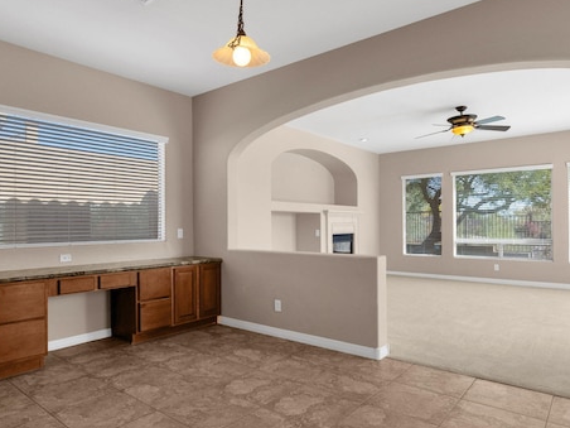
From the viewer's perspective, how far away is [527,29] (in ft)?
9.67

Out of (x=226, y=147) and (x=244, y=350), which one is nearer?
(x=244, y=350)

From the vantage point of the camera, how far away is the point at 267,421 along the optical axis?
2.47 metres

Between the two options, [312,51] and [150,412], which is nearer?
[150,412]

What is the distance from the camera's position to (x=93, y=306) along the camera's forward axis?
422 centimetres

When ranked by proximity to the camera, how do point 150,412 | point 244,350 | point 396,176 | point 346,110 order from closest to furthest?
point 150,412, point 244,350, point 346,110, point 396,176

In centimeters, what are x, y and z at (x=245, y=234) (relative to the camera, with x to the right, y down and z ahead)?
(-54, 28, 527)

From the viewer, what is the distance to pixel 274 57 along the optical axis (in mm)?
4122

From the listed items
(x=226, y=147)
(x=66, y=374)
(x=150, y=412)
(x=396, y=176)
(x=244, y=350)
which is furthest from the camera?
(x=396, y=176)

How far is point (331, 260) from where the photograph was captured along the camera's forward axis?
397 centimetres

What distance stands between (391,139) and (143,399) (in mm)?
6785

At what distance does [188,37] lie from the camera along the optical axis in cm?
365

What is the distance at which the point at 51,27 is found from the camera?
3.41 meters

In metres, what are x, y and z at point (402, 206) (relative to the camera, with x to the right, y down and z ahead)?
(2.76, -0.17, 9.37)

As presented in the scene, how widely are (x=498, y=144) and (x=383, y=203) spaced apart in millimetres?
2656

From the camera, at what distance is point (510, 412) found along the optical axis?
8.62 feet

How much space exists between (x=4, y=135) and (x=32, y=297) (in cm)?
157

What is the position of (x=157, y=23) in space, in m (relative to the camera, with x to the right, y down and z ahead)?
(-1.10, -1.63, 3.40)

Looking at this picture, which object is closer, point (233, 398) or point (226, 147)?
point (233, 398)

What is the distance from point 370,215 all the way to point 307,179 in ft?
6.74

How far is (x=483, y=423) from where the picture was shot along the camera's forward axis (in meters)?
2.47

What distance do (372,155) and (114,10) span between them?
7152 millimetres

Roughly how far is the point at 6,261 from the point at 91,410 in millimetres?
1855
